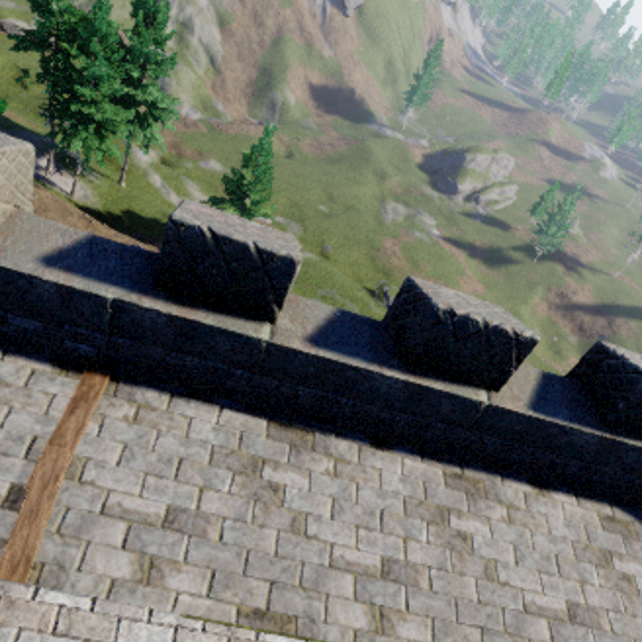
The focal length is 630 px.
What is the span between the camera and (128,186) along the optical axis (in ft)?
165

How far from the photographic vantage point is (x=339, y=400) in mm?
7306

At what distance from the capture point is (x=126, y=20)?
75151 mm

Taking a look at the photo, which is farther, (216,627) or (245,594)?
(245,594)

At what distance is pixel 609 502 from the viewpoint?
8.31m

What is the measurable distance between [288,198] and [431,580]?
206ft

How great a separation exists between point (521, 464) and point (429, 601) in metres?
2.55

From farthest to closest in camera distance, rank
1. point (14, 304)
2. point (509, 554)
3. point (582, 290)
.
point (582, 290) → point (509, 554) → point (14, 304)

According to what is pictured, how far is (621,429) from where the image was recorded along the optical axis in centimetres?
776

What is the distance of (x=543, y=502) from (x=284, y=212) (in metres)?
58.8

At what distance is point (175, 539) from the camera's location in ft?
19.1

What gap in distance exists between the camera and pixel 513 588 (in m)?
6.70

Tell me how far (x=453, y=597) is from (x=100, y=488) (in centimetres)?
377

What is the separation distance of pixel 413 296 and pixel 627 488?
4.13 metres

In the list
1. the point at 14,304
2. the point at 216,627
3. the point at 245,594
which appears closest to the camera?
the point at 216,627

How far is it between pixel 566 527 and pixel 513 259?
73331 millimetres

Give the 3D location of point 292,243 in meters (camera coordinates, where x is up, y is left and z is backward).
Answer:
(0.82, 0.30, -7.03)

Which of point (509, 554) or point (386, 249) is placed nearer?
point (509, 554)

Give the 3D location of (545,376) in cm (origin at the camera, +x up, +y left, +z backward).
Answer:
(-76, -295, -807)

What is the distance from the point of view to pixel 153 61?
42271 millimetres

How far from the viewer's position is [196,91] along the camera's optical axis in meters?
77.6

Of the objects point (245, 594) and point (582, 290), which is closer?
point (245, 594)

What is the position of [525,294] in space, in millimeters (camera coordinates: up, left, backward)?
(2864, -24435, -74138)
